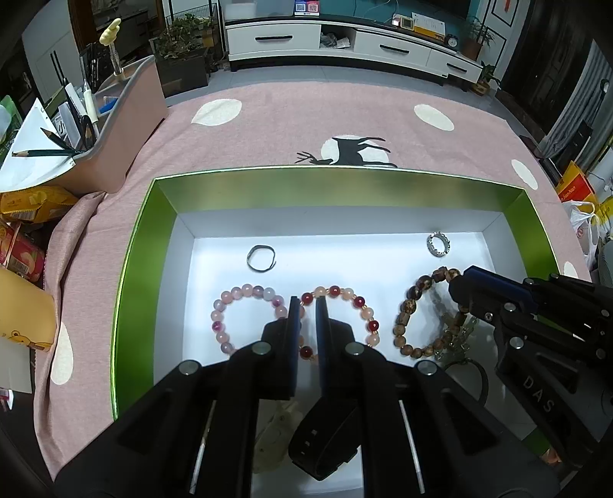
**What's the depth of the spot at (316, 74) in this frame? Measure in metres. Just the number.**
1.232

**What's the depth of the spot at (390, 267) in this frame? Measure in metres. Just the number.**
0.170

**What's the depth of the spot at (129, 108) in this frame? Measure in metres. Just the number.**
0.180

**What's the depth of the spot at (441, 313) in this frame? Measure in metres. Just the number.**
0.153

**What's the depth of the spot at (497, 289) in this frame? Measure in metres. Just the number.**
0.092

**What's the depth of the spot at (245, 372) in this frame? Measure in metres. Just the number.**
0.065

